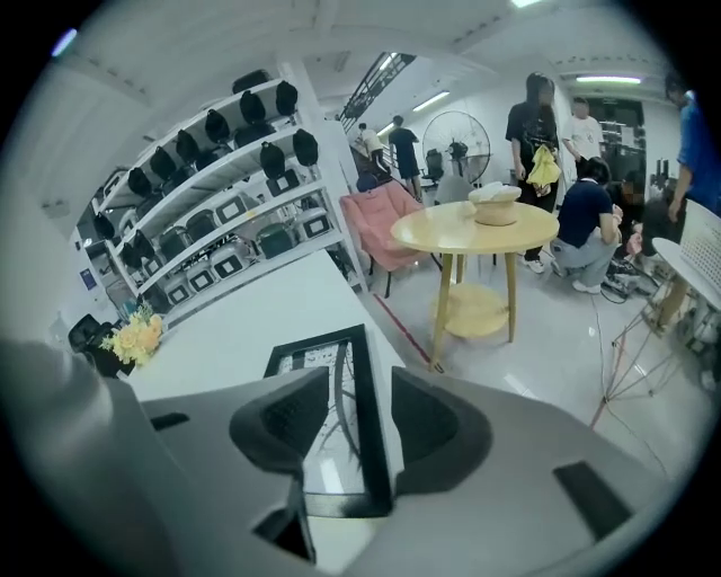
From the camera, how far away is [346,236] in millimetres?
1292

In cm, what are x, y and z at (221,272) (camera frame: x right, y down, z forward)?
(-117.0, -11.3, 121.0)

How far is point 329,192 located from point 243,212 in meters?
0.667

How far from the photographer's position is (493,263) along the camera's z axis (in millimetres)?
1303

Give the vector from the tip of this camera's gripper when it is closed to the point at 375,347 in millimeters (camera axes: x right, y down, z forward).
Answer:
(24, 11, 62)

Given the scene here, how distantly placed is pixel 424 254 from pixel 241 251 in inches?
60.75

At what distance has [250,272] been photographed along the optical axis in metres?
1.247

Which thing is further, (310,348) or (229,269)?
(229,269)

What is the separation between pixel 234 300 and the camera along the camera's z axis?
397 millimetres

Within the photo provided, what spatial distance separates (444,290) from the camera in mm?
608

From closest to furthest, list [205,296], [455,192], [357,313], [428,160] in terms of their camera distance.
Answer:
[357,313]
[205,296]
[455,192]
[428,160]

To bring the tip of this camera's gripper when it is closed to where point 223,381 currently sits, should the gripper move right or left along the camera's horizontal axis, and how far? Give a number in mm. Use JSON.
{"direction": "left", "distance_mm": 184}

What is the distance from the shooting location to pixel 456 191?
50.57 inches

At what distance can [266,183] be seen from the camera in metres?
1.055

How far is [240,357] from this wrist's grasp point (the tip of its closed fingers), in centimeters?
21.1

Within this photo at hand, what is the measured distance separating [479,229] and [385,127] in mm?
5861

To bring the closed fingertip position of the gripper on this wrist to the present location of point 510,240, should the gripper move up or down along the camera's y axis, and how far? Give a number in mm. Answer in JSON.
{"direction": "up", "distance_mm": 158}

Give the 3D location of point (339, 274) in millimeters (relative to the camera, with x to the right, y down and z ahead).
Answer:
(-38, -22, 328)

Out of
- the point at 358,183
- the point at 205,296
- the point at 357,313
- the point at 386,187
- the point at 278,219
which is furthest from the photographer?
the point at 358,183

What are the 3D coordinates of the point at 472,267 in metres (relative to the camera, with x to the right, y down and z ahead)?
(1.069, -0.169, 1.431)

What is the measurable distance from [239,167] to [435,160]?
4527mm

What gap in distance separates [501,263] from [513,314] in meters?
1.031

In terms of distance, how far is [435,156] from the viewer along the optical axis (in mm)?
3529

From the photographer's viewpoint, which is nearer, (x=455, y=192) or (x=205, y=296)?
(x=205, y=296)

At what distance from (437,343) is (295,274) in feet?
2.158

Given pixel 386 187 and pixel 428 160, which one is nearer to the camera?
pixel 386 187

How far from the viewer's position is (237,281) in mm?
1185
